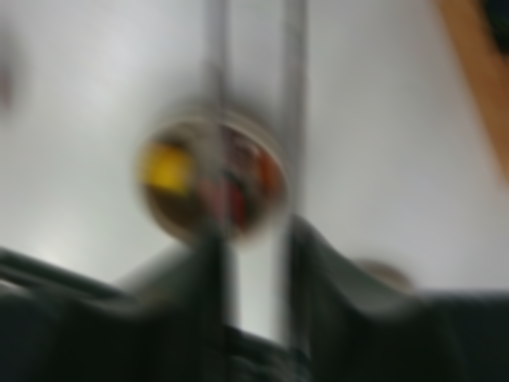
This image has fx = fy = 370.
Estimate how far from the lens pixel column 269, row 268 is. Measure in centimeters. 38.2
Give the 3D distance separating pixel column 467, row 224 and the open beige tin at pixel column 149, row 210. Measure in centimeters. 29.6
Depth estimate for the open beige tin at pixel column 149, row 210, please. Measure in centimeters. 29.3
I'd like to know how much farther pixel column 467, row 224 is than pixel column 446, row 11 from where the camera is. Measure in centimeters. 10.4
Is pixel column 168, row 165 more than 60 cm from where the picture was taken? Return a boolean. false
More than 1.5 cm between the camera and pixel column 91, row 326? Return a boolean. true
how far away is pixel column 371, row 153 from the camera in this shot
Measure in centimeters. 32.1
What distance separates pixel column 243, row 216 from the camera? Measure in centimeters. 32.7
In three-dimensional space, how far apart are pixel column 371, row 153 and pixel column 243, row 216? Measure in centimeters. 12.5
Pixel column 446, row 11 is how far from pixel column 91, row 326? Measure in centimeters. 29.5
